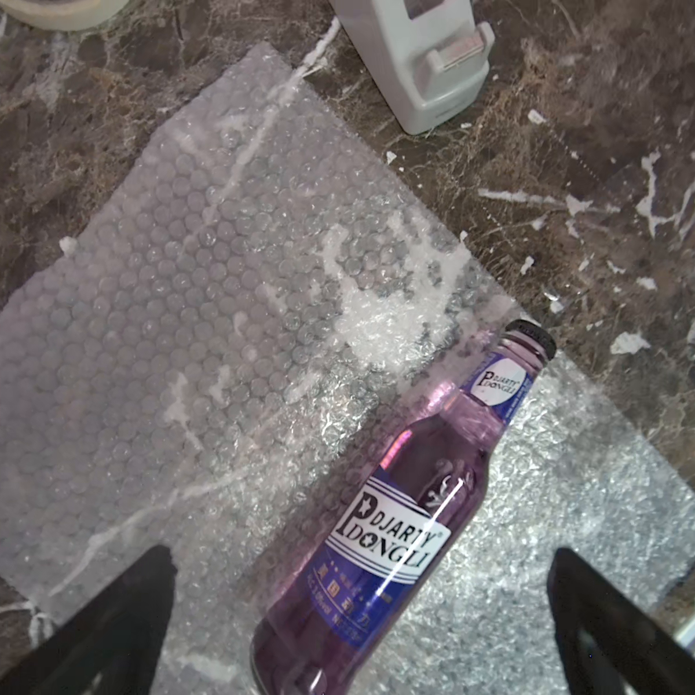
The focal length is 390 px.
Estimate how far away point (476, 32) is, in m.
0.194
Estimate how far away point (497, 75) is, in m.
0.239
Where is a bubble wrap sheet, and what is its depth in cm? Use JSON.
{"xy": [180, 394], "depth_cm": 22.2}
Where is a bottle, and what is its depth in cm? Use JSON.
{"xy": [323, 628], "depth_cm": 17.9}
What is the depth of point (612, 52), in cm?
24.6
